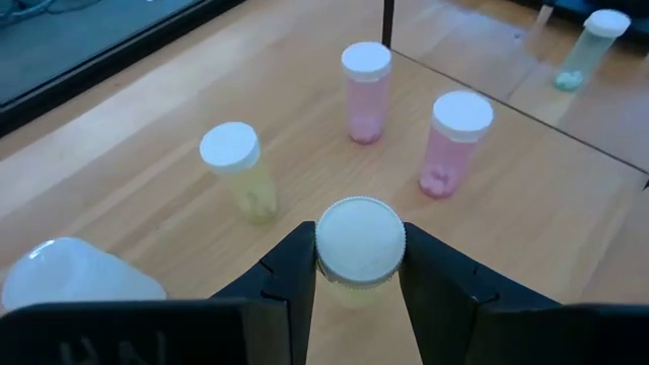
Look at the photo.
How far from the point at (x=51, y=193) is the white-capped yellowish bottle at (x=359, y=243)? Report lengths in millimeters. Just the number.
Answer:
302
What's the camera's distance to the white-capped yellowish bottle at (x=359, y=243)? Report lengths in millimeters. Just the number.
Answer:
98
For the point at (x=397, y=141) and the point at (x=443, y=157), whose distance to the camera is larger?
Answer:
point at (x=397, y=141)
